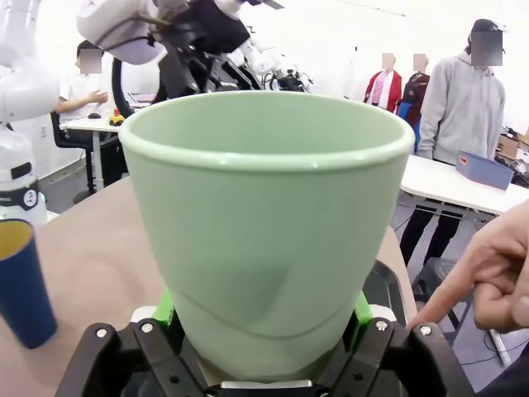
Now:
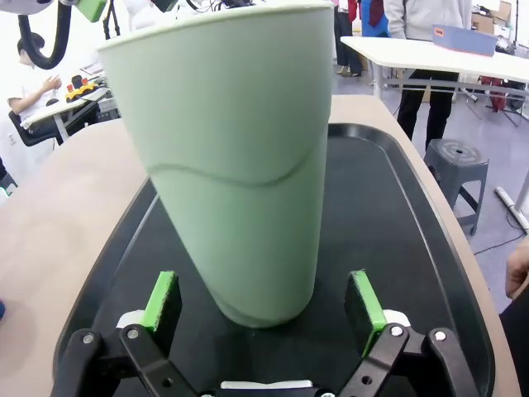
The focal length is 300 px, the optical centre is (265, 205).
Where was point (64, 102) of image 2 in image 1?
[107, 122]
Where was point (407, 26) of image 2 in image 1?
[436, 147]
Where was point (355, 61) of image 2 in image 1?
hidden
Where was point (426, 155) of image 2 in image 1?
[422, 269]
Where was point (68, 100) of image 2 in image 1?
[111, 123]
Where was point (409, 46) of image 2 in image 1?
[432, 172]
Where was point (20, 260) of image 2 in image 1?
[75, 288]
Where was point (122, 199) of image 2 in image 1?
hidden
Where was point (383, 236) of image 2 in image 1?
hidden
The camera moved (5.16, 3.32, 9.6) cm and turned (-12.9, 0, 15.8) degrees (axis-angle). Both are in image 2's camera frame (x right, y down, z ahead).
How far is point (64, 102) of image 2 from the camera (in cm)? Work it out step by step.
In image 1: (107, 122)
Lens distortion: too large to triangulate
Estimated depth ≈ 146.2 cm
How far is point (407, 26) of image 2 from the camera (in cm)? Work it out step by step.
In image 1: (436, 147)
Lens distortion: too large to triangulate
Estimated depth ≈ 113.7 cm
